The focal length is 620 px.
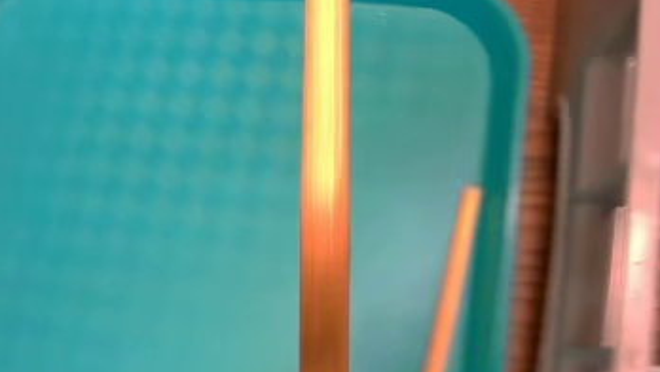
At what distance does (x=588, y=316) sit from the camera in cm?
19.4

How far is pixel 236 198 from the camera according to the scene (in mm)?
284

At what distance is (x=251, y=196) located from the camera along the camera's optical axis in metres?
0.283

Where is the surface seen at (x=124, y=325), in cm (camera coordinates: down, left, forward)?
(6.4, 9.4, 27.6)

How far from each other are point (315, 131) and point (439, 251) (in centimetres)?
18.2

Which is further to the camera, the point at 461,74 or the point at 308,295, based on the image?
the point at 461,74

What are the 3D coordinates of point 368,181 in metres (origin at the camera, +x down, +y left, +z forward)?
(-0.002, -0.017, 0.277)

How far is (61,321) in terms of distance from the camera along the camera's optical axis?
0.280m

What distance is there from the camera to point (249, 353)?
265 millimetres

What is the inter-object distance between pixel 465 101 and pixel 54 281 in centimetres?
20.9

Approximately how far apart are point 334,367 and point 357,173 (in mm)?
192

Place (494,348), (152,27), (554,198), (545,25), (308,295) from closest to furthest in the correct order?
(308,295)
(494,348)
(554,198)
(545,25)
(152,27)

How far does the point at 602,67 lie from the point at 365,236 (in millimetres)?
115

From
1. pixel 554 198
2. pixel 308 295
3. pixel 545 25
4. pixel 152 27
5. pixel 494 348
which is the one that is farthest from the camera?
pixel 152 27

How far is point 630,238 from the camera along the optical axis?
16.2 cm

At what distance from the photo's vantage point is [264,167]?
28.6 centimetres

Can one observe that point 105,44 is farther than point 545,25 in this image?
Yes

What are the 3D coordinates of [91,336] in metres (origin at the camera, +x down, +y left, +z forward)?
(0.069, 0.109, 0.276)

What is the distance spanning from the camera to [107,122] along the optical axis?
0.304 metres

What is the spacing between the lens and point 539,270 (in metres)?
0.258

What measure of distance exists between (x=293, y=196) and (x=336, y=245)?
189 millimetres

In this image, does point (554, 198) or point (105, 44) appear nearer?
point (554, 198)

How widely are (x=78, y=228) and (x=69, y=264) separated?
0.018 metres
